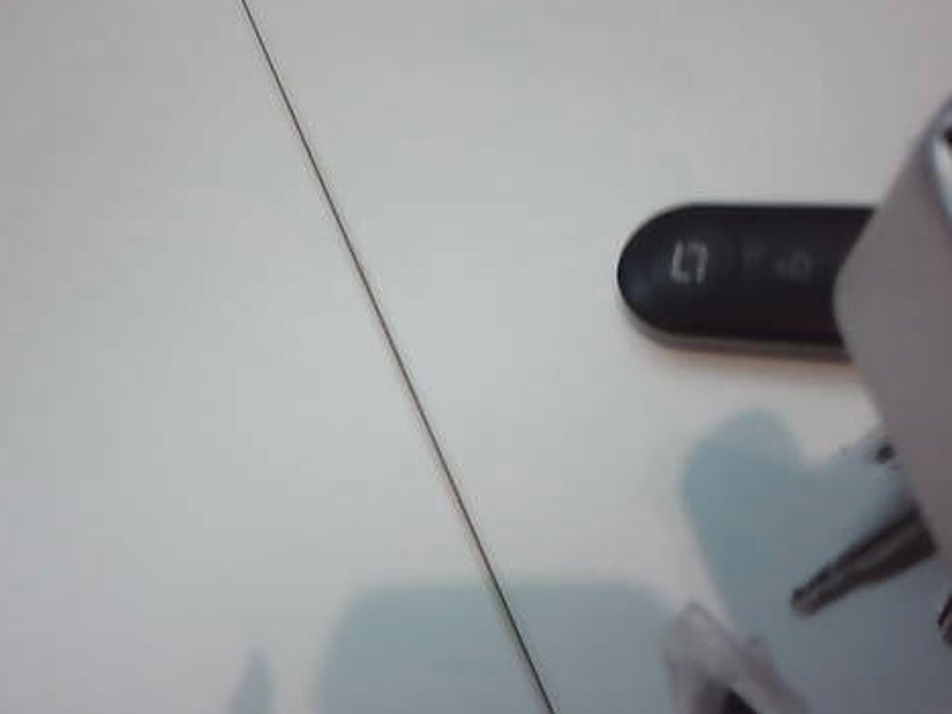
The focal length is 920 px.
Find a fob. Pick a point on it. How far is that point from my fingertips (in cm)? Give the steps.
Where the fingertips would meet: at (325, 706), depth ~ 9.5 cm
Fob: at (727, 273), depth ~ 20.7 cm
Forward = object depth - fingertip depth = 20.7 - 9.5 = 11.2 cm
Right of the fingertips ~ 7.9 cm
Down from the fingertips ~ -5.2 cm
Total distance = sqrt(forward**2 + right**2 + down**2) = sqrt(11.2**2 + 7.9**2 + (-5.2)**2) = 14.7 cm
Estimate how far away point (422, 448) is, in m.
0.233
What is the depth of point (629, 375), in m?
0.222
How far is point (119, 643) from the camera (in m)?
0.242
